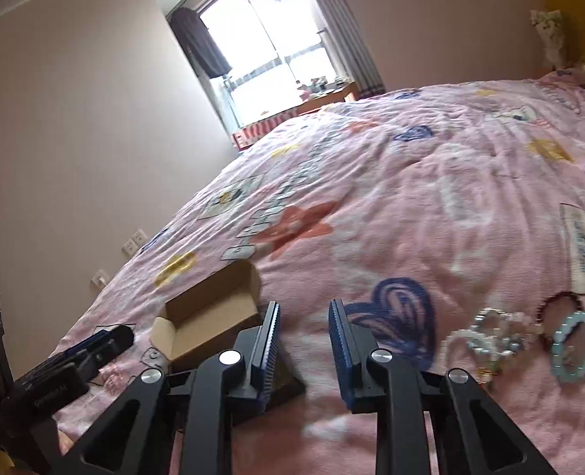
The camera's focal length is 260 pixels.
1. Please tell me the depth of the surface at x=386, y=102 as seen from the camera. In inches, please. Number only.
39.1
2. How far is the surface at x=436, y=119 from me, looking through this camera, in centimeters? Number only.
64.0
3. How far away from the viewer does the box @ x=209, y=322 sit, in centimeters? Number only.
34.7
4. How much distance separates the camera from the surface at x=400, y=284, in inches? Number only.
11.3
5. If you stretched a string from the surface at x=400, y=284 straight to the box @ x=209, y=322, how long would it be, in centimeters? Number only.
26.4
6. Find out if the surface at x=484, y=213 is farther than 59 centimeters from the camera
No.
